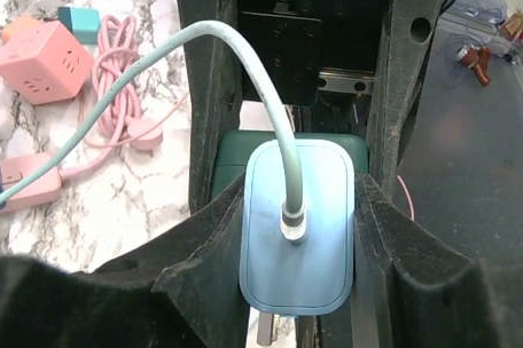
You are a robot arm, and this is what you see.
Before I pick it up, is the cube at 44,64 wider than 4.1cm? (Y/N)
Y
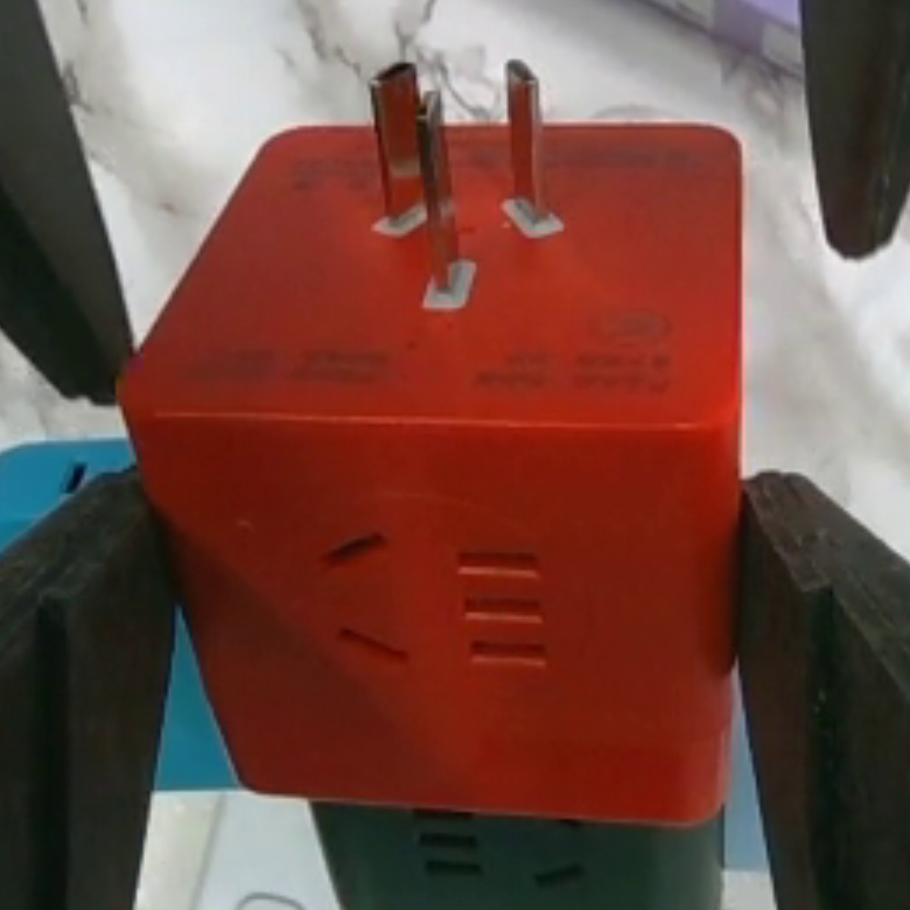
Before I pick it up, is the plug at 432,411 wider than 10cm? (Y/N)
N
